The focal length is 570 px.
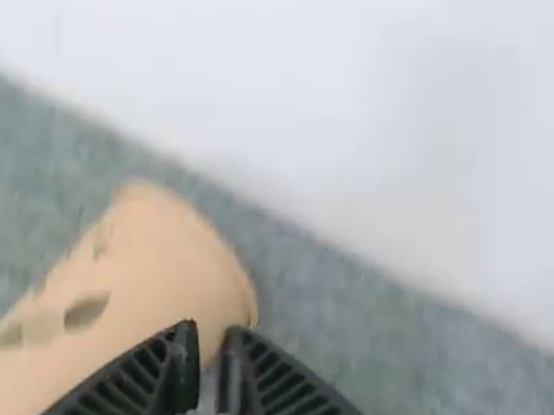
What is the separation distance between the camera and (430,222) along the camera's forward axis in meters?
0.284

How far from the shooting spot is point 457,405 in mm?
262

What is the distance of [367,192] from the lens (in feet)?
0.927

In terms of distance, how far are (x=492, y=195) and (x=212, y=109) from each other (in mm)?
134

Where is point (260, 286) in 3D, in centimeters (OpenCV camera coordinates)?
(-0.7, 3.6, 25.8)

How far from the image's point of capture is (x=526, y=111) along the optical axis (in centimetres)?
22.5

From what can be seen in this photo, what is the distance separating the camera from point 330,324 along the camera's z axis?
26.1 cm

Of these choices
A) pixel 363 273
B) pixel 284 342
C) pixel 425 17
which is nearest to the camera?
pixel 425 17

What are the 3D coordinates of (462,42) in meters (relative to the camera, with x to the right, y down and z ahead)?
(0.066, -0.059, 0.212)

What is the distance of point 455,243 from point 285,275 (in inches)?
3.50

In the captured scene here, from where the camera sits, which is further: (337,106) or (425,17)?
(337,106)

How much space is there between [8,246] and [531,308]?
10.12 inches

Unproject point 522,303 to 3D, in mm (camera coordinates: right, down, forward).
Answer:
(128, 50, 305)

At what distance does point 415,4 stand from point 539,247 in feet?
0.442

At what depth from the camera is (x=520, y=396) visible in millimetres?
277

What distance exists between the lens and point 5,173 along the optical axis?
242 millimetres

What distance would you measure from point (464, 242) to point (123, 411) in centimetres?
22.8

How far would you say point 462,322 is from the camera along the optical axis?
288 millimetres

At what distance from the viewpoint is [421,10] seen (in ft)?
0.682

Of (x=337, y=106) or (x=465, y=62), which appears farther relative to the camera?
(x=337, y=106)

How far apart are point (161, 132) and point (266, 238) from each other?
7.5 centimetres

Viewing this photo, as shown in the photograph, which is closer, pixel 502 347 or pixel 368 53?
pixel 368 53

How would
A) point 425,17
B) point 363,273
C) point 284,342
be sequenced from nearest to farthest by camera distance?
1. point 425,17
2. point 284,342
3. point 363,273
